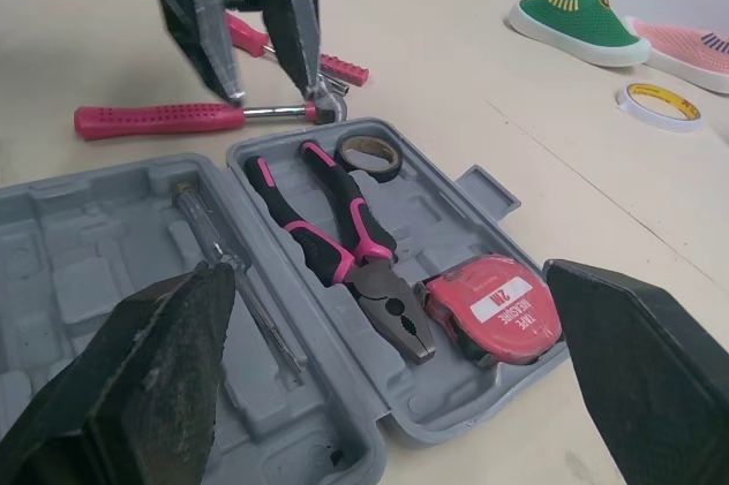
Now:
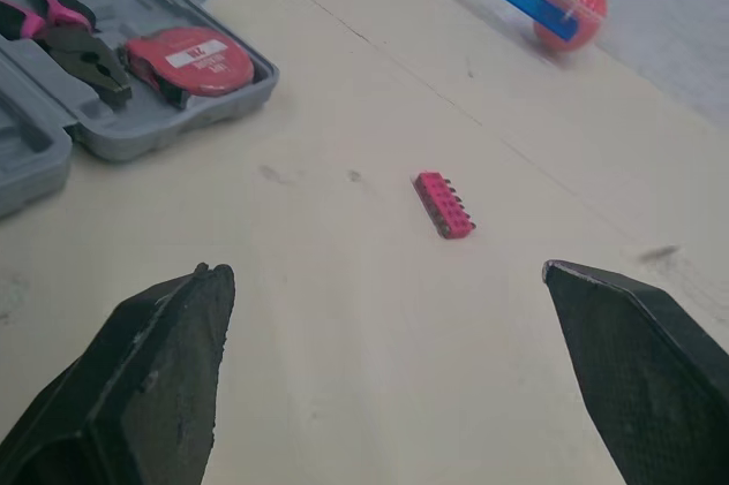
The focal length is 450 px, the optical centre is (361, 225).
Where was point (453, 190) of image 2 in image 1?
out of view
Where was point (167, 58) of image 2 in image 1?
[472, 307]
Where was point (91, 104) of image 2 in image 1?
[397, 375]
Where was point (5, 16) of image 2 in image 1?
[323, 256]
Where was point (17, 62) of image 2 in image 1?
[333, 318]
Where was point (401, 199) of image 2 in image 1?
out of view
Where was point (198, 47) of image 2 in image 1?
[502, 290]
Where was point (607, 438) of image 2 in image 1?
on the gripper
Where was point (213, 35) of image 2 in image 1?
[515, 268]
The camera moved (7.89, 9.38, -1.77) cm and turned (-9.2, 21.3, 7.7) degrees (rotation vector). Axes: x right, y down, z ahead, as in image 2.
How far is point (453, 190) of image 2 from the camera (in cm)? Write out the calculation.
In image 1: out of view, so can't triangulate
Estimated depth ≈ 29.5 cm
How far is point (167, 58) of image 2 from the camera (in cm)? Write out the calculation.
In image 1: (472, 307)
Lens distortion: small
With the camera's turn undone = (472, 307) rotated by (9.2, -21.3, -7.7) degrees = (307, 228)
Disparity in y = 228 − 58 = 170 px
Pixels from centre = 228 − 225 = 3 px
Depth = (focal length × move down − pixels from centre × move ahead) / disparity = (450 × 9.38 − 3 × (-1.77)) / 170 = (4221 − (-5.31)) / 170 = 4226.31 / 170 = 24.9 cm
